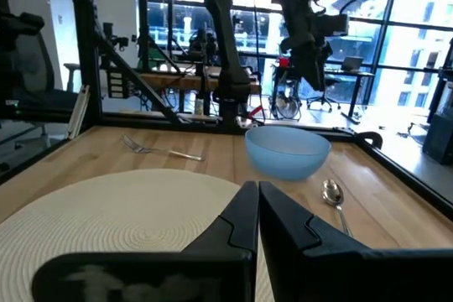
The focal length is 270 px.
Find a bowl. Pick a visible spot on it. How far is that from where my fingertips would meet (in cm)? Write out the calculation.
Where the fingertips would meet: at (263, 196), depth ≈ 10.9 cm
Bowl: at (278, 158), depth ≈ 49.0 cm
Ahead = object depth − fingertip depth = 49.0 − 10.9 = 38.1 cm
Right of the fingertips ≈ 6.4 cm
Down from the fingertips ≈ -0.4 cm
Distance = √(ahead² + right² + down²) = √(38.1² + 6.4² + (-0.4)²) = 38.6 cm
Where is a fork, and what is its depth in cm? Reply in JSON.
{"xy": [135, 147], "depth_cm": 61.3}
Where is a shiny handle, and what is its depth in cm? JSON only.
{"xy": [338, 208], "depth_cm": 44.4}
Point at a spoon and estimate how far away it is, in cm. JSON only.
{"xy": [331, 190], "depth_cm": 46.9}
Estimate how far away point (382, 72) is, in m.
4.37
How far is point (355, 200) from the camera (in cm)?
47.8
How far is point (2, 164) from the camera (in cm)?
221.6
